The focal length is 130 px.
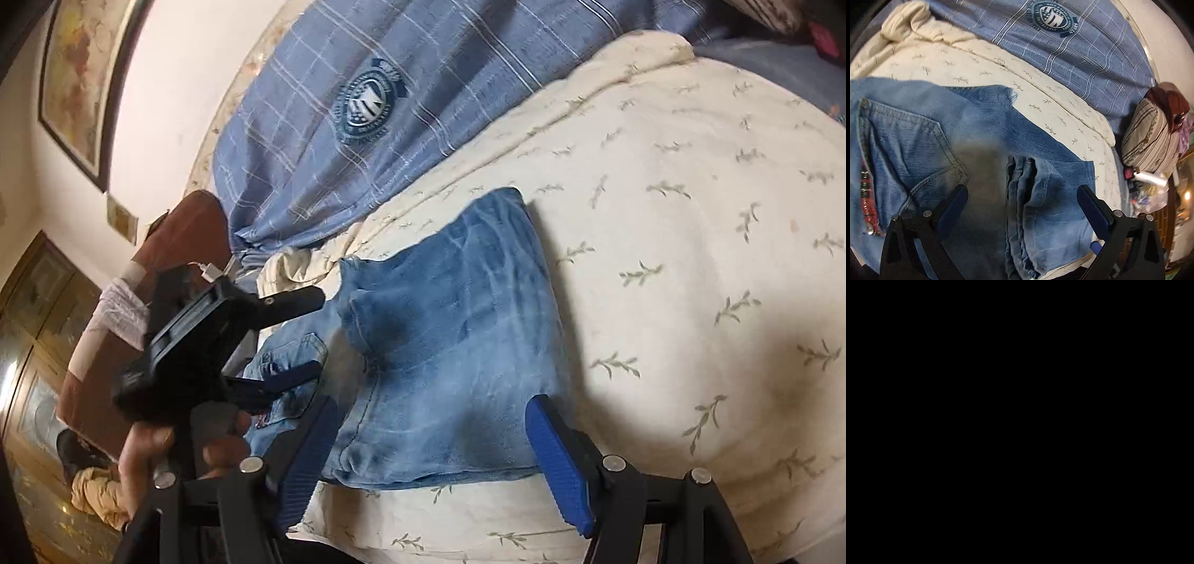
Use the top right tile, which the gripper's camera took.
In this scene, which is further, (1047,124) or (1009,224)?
(1047,124)

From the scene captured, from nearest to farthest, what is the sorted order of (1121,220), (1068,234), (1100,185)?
(1121,220), (1068,234), (1100,185)

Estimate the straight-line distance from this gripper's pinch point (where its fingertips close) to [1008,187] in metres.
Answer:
0.021

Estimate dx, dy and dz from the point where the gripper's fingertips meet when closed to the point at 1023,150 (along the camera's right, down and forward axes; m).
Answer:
(0.003, -0.032, 0.044)

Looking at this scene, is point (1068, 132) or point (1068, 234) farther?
point (1068, 132)

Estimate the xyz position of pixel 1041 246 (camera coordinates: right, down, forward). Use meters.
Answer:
(0.027, 0.128, 0.136)

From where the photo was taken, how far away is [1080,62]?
12.14 inches

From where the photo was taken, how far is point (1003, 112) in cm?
15.2

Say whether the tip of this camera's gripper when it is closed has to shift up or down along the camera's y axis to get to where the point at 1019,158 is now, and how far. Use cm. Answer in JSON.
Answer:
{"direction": "up", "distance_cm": 2.2}

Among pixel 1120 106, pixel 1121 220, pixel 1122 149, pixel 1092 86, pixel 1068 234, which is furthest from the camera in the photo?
pixel 1122 149

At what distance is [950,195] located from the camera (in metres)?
0.085

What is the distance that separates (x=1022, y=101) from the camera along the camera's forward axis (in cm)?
22.3

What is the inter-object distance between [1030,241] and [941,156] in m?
0.136

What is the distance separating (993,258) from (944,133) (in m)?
0.145

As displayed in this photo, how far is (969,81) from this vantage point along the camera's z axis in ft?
0.587

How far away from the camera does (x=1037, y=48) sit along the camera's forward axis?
28.2cm

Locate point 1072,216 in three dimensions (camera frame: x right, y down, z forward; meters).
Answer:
(0.076, 0.102, 0.168)

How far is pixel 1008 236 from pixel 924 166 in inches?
4.50

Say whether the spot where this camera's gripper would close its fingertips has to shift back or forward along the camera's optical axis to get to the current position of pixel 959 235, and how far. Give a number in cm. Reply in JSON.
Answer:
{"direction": "back", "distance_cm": 3.4}

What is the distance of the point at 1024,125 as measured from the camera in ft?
0.596

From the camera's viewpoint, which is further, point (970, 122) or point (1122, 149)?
point (1122, 149)

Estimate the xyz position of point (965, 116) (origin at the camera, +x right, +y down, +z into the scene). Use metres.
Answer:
(-0.060, -0.034, 0.131)

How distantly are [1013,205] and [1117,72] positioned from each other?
0.514 m

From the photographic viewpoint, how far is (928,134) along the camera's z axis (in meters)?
0.100

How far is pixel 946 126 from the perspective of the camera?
11.5 centimetres

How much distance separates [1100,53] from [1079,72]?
11.6 centimetres

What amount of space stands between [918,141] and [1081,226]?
0.256 meters
